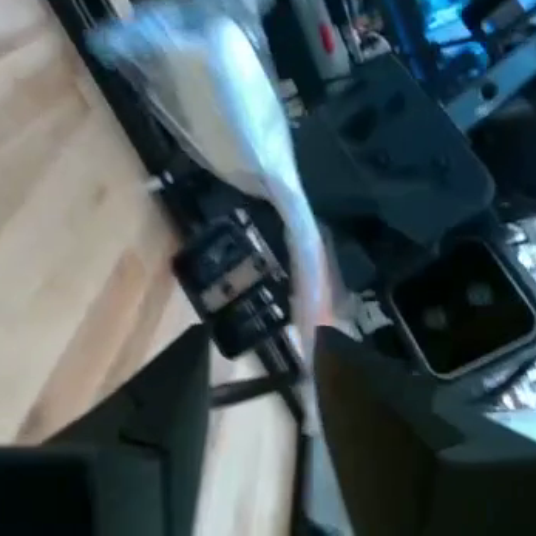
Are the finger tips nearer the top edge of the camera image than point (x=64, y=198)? No.
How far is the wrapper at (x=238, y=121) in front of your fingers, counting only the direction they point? 14 millimetres.
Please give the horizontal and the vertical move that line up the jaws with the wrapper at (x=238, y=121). Left by 6 millimetres / up by 46 millimetres.
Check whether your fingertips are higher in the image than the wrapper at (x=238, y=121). No.
